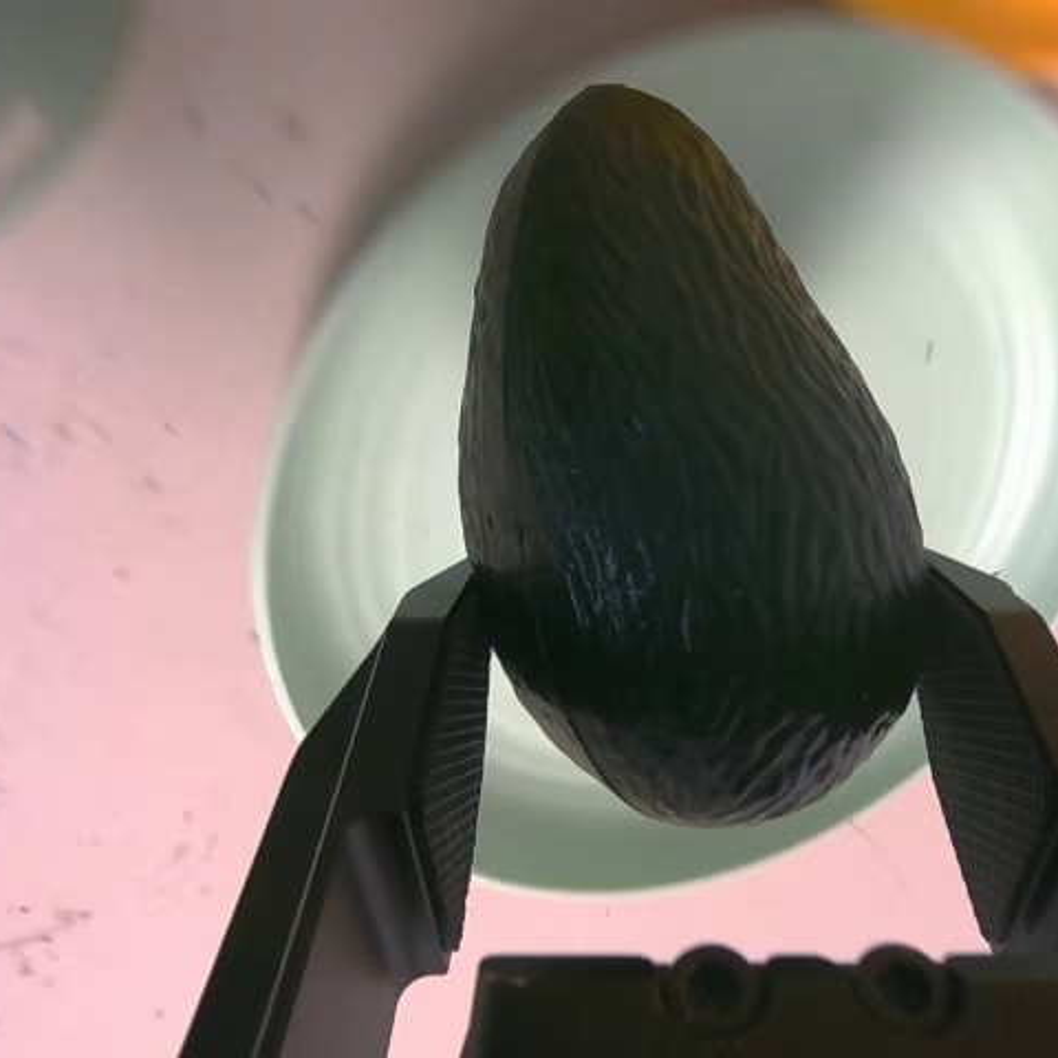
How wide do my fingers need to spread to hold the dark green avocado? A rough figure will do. Around 5 centimeters
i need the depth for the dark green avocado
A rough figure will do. Around 9 centimeters
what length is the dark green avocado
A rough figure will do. Around 8 centimeters
